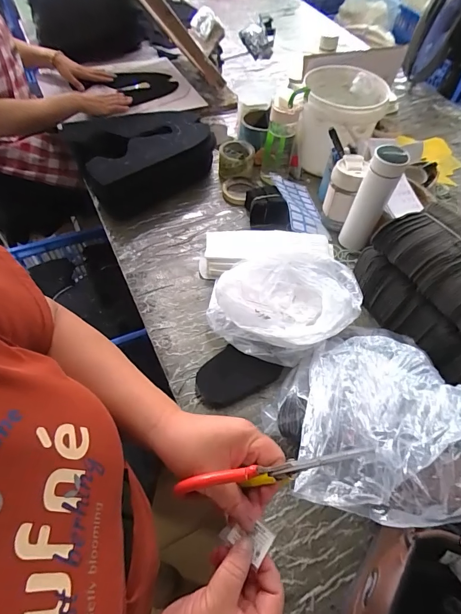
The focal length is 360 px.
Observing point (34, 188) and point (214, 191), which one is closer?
point (214, 191)

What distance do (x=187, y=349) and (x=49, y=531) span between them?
1.445 ft

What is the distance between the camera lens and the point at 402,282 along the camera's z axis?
2.144 feet

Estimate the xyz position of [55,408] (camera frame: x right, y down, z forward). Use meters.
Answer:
(-0.128, 0.074, 0.266)

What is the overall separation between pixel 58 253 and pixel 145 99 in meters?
0.523

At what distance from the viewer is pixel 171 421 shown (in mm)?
339

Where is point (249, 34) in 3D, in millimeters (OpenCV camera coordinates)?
(60, -872, 1165)

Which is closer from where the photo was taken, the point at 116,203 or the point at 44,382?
the point at 44,382

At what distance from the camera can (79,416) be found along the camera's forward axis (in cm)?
27.9

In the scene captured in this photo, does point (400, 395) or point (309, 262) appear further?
point (309, 262)

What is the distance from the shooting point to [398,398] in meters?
0.399

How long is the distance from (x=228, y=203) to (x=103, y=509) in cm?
75.7

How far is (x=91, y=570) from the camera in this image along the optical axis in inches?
9.49

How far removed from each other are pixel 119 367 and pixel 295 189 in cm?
70.1

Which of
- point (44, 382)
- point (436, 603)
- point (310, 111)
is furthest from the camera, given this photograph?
point (310, 111)

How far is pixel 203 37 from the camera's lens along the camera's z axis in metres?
1.042

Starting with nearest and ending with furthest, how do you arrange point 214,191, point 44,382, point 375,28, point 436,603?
1. point 44,382
2. point 436,603
3. point 214,191
4. point 375,28

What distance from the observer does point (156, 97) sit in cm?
109.9

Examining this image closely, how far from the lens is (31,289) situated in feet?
1.200

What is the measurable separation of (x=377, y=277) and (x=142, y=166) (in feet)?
1.775

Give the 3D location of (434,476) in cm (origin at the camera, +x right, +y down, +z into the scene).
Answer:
(19.7, 16.3, 35.2)

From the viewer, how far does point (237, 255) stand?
73.9 cm

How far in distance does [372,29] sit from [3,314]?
2.758 m
